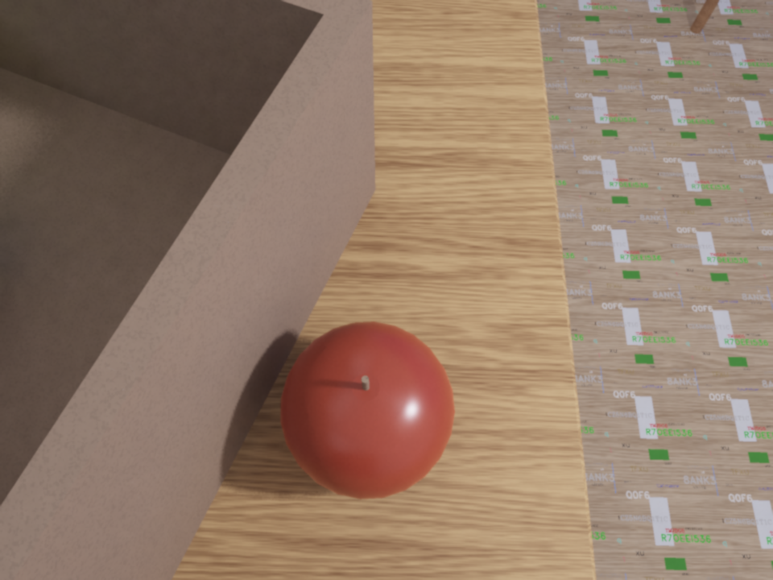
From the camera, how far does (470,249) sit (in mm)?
311

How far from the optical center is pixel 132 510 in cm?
18.6

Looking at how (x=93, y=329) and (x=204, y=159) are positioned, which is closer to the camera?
(x=93, y=329)

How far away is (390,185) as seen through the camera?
326 millimetres

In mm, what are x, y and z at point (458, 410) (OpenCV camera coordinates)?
(33, 55, 277)

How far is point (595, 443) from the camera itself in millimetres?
1122

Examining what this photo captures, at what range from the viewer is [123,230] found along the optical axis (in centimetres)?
31.0

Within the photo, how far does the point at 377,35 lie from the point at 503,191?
13.1 centimetres

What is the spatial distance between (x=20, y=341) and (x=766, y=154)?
1.560 m

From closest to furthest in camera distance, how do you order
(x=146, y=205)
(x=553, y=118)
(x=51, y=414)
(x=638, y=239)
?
1. (x=51, y=414)
2. (x=146, y=205)
3. (x=638, y=239)
4. (x=553, y=118)

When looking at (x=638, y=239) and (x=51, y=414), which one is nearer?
(x=51, y=414)

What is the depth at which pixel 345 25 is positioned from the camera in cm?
21.1

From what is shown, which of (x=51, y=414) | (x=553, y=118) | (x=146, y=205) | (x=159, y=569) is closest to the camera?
(x=159, y=569)

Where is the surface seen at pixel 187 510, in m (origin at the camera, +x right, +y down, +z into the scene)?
(-0.077, 0.085, 0.234)

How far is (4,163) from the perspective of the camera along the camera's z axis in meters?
0.327

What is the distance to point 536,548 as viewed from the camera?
0.253m

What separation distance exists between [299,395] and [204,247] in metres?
0.073

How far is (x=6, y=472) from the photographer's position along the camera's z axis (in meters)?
0.261

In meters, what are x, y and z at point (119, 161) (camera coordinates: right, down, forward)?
(-0.144, -0.070, 0.328)

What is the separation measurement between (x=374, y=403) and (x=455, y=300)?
10.0 cm

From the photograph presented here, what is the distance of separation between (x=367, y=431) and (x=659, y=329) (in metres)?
1.147

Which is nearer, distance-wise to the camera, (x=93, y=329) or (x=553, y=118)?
(x=93, y=329)

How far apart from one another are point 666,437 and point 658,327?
22.1 centimetres
